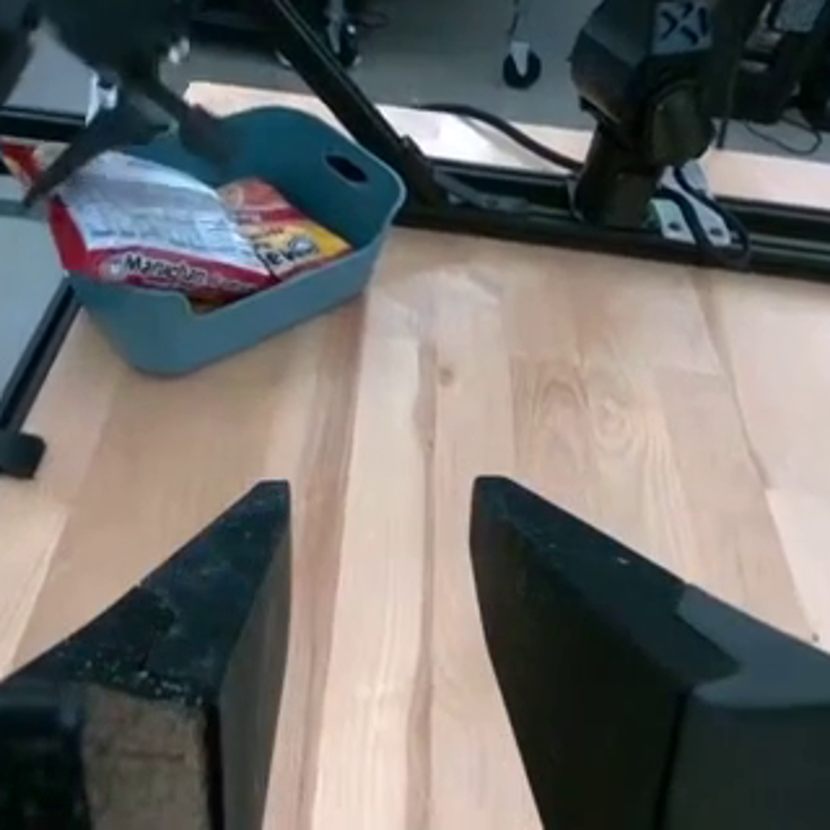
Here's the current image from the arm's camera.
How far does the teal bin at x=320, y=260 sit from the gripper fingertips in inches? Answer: 16.3
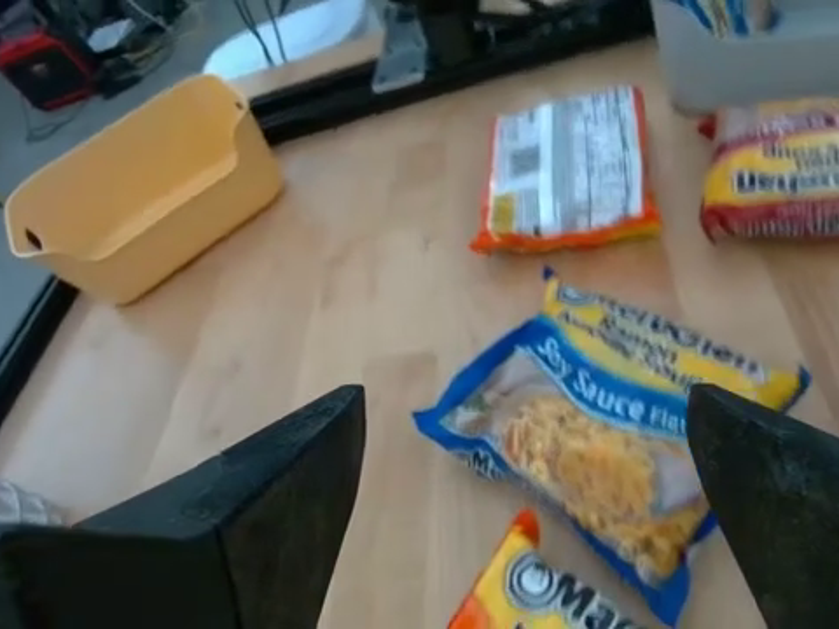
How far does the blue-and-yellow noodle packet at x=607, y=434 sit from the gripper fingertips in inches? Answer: 4.7
